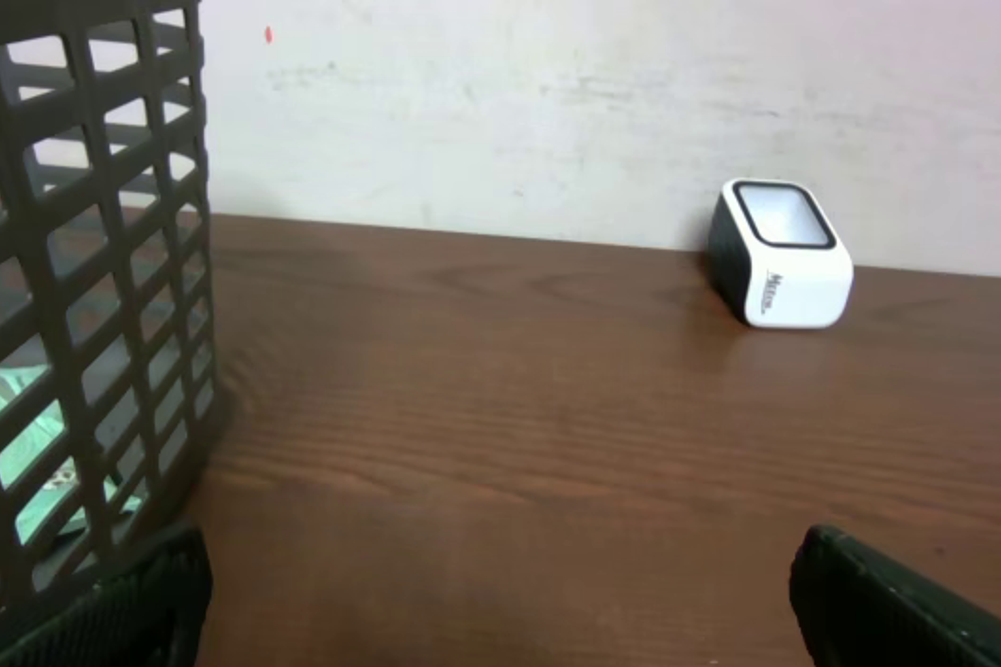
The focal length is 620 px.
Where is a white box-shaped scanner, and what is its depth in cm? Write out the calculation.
Location: (777, 248)
Endpoints: (709, 254), (847, 254)
Size in the image = 847 - 709 = 138 px
Actual size ≈ 11.1 cm
Depth = focal length · actual size / size in the image = 620 · 11.1 / 138 = 49.9 cm
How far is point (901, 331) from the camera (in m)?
0.517
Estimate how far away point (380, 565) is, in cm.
28.4
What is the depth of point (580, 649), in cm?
25.8
